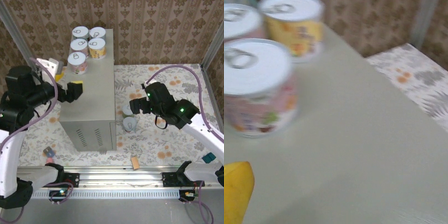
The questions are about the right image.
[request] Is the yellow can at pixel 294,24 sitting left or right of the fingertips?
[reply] left
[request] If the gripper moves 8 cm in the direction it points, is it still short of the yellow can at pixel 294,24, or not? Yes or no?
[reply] yes
